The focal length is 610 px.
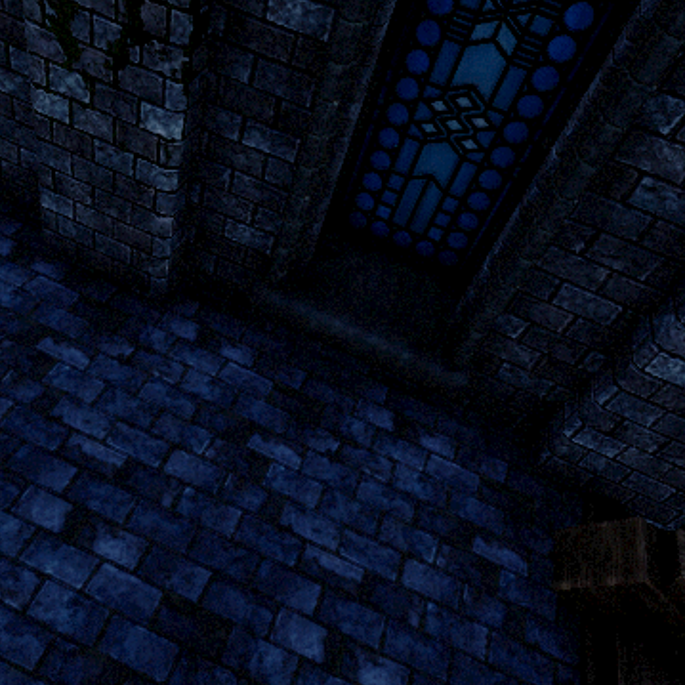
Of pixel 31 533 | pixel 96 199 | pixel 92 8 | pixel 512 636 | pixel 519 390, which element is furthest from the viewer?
pixel 519 390

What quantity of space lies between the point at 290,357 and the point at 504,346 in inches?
57.4

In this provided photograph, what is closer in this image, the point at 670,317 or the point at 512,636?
the point at 670,317

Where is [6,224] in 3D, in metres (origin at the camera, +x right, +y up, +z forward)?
(-2.53, 0.90, 4.40)

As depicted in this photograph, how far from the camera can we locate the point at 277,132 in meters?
3.45

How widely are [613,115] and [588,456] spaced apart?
89.7 inches

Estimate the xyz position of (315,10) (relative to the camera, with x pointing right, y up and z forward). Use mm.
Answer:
(-136, 1660, 2921)

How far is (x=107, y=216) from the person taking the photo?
3.91 meters

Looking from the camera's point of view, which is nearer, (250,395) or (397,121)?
(397,121)

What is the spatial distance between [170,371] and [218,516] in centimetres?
104

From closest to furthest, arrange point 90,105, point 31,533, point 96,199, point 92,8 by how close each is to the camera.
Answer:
point 92,8 → point 31,533 → point 90,105 → point 96,199

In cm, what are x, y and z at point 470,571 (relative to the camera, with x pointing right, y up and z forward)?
(74, -132, 374)

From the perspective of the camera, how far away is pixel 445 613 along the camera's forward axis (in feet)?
11.6

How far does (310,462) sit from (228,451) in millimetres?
517

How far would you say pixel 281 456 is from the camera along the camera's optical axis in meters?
3.85

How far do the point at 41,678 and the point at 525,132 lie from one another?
370 centimetres

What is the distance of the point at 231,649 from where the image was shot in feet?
10.2

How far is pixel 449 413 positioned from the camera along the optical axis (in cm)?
446

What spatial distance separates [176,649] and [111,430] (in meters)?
1.27

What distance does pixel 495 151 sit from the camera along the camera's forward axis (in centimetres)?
363

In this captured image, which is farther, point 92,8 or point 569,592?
point 569,592

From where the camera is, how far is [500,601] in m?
3.68

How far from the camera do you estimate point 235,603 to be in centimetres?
324
